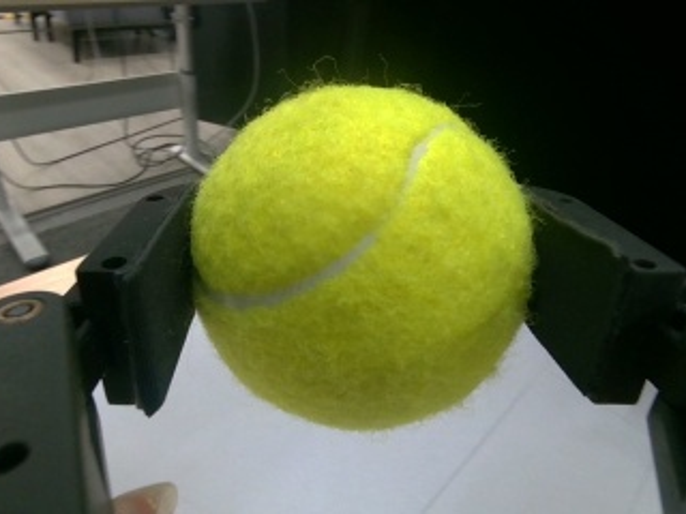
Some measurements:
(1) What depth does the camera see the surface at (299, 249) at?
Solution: 6.1 centimeters
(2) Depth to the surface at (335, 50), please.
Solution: 161.8 centimeters
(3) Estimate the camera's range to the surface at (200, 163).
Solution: 203.1 centimeters
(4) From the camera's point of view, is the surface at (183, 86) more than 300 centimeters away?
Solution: no
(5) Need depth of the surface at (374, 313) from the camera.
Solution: 6.1 centimeters
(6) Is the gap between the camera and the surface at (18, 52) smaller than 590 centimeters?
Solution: yes
